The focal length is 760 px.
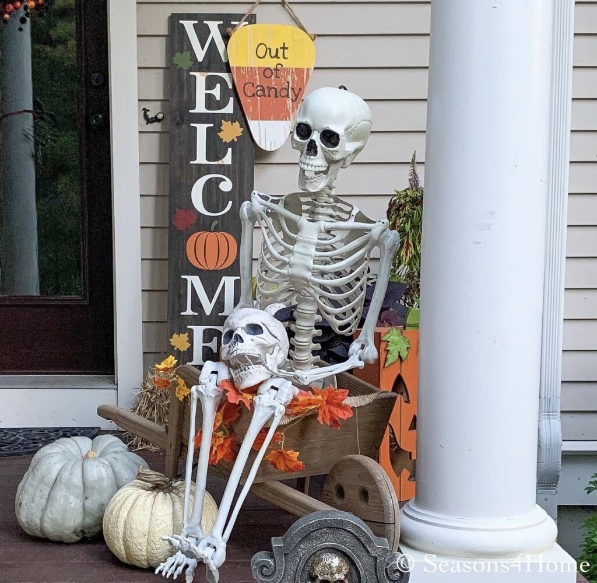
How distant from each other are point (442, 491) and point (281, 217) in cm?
95

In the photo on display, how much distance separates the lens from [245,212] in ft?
7.95

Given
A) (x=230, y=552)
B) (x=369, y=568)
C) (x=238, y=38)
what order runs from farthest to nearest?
(x=238, y=38) → (x=230, y=552) → (x=369, y=568)

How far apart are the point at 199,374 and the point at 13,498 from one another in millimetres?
1013

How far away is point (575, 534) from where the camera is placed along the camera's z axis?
3818 millimetres

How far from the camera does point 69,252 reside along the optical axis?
392 cm

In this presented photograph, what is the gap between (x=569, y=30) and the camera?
11.1 ft

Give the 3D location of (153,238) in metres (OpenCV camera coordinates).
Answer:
(-0.72, -0.26, 3.75)

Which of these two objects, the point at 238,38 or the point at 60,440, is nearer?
the point at 60,440

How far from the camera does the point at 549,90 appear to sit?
2074mm

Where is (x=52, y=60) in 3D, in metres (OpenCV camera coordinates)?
(-1.26, -1.18, 3.86)

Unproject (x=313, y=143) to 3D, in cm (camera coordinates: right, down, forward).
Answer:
(5, -43, 222)

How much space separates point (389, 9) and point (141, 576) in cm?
283

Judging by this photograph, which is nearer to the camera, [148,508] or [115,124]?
[148,508]

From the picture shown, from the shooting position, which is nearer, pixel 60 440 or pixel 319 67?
pixel 60 440

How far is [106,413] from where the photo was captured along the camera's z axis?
2.74m

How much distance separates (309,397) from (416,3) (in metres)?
2.43

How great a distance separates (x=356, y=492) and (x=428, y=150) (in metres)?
0.95

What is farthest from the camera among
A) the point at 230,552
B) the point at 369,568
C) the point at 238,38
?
the point at 238,38

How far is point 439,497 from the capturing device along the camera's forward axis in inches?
80.1

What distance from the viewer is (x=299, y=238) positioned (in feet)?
7.39

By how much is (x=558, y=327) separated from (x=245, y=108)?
5.86 ft

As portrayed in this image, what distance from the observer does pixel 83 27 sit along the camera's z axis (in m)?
3.83
